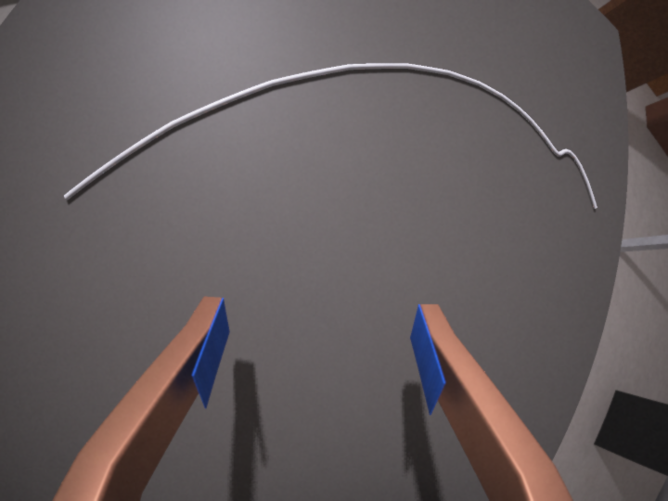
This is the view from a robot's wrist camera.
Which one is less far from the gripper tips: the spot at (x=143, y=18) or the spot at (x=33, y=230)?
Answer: spot at (x=33, y=230)
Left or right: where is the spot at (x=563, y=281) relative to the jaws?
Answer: right
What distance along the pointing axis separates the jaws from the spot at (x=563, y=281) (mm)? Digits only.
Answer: 70
